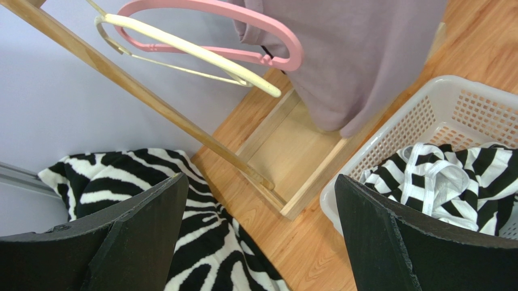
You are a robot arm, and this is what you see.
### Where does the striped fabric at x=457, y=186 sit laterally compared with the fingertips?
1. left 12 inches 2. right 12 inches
2.

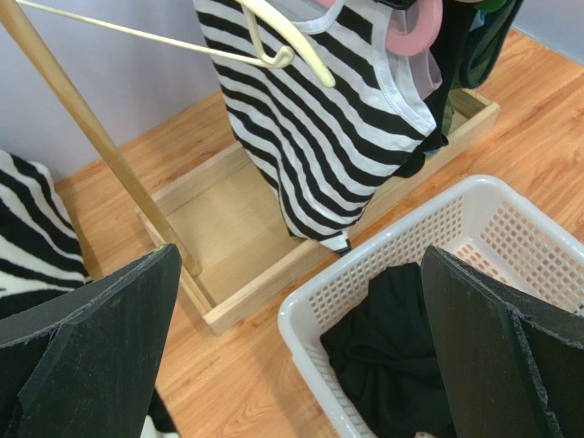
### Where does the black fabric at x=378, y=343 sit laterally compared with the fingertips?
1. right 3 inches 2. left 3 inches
1.

